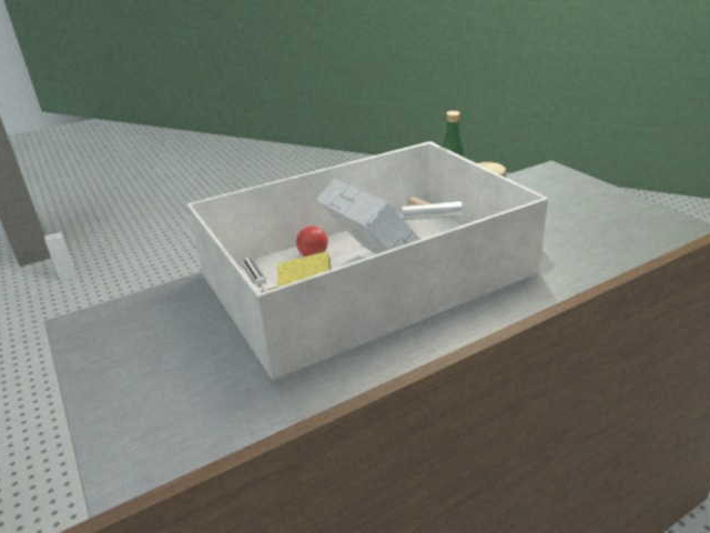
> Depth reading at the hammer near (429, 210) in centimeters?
Maybe 111.0 centimeters.
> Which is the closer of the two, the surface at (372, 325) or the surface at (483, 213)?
The surface at (372, 325) is nearer.
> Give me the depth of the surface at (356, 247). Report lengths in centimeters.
About 137.0 centimeters from the camera.
